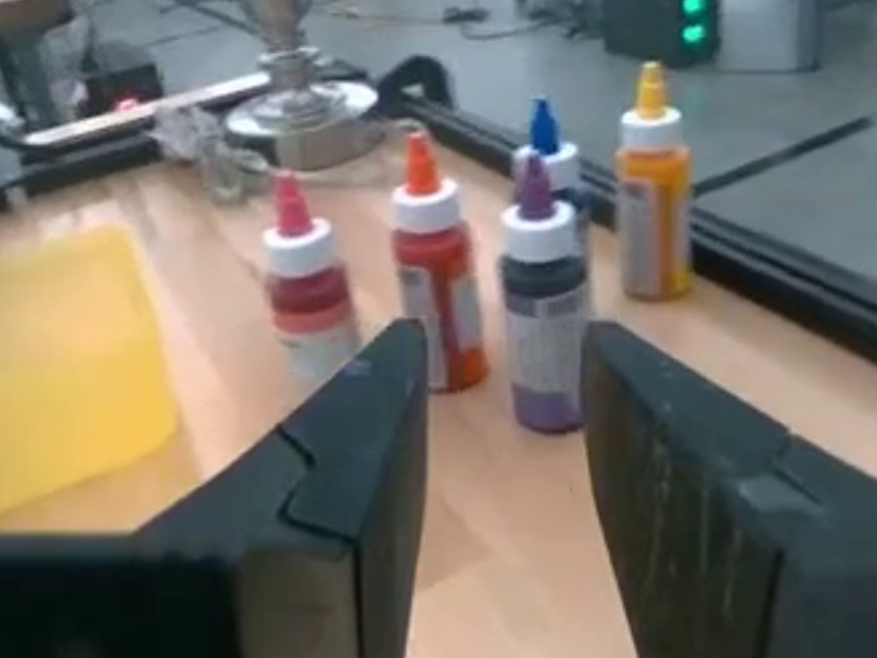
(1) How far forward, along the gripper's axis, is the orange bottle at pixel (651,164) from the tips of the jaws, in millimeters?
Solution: 307
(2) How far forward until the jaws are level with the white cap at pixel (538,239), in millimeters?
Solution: 212
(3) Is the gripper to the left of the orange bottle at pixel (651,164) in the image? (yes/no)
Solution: yes
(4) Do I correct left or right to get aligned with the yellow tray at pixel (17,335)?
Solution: left
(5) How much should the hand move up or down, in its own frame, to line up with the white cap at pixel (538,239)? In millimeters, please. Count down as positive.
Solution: +59
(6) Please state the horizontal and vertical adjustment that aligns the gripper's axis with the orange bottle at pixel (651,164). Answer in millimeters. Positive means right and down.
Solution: +104, +56
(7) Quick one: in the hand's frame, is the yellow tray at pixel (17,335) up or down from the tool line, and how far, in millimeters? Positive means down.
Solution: +153
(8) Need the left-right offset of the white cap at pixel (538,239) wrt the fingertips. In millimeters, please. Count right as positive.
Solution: +37
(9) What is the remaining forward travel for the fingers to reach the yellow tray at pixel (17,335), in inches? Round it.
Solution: 12
